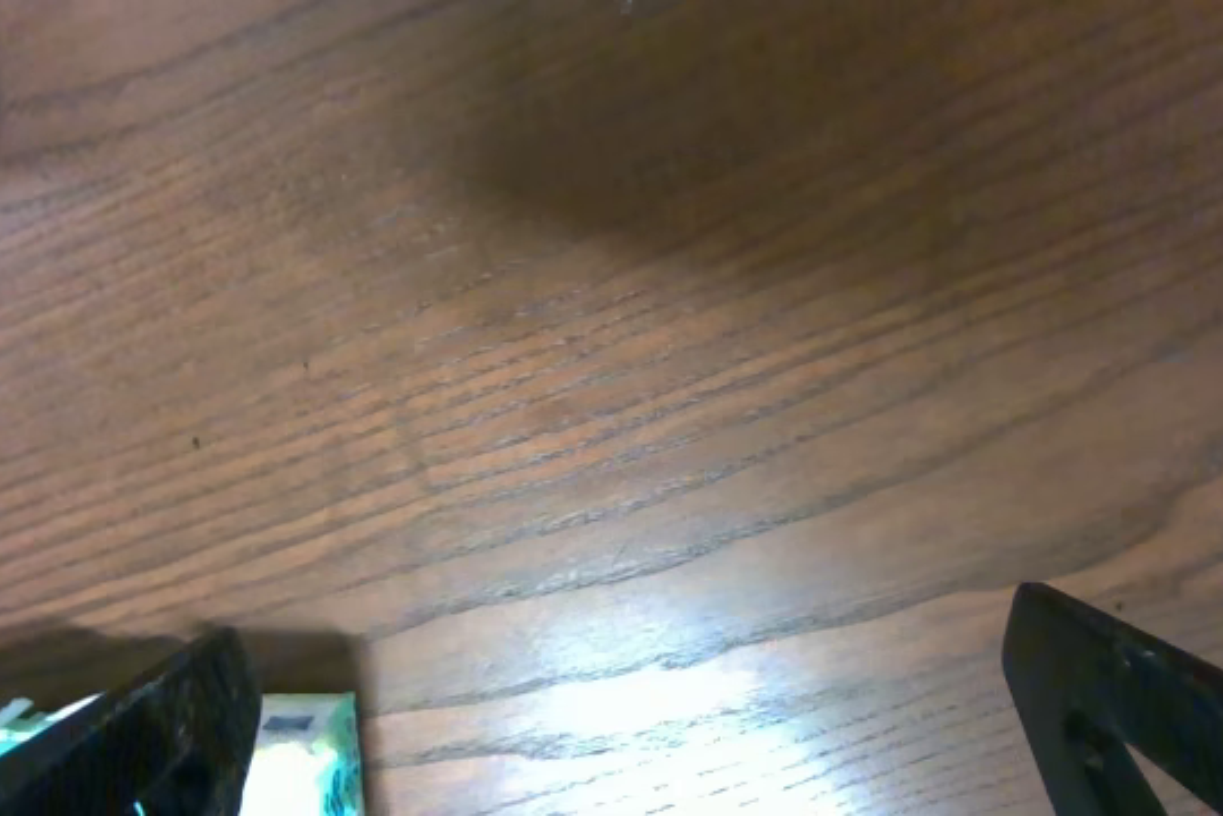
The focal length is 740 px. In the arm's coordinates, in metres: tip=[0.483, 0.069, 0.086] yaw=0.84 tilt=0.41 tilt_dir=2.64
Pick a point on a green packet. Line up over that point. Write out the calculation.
Green packet: pixel (304, 778)
Going straight down, the gripper lands at: (643, 530)
Gap right in the picture: about -0.080 m
Gap up in the picture: about -0.059 m
Picture right, in the arm's axes = (cos(yaw), sin(yaw)) = (cos(0.84), sin(0.84)) = (0.667, 0.745)
Picture up, in the arm's axes = (-sin(yaw), cos(yaw)) = (-0.745, 0.667)
Move = gap right * picture right + gap up * picture up = -0.080 * (0.667, 0.745) + (-0.059) * (-0.745, 0.667) = (-0.009, -0.099) m
Goal = tip + move = (0.483, 0.069) + (-0.009, -0.099) = (0.474, -0.030) m
Length of the move = sqrt((-0.009)^2 + (-0.099)^2) = 0.099 m
Lined up already (within 0.02 m)? 0.099 >= 0.02, so no
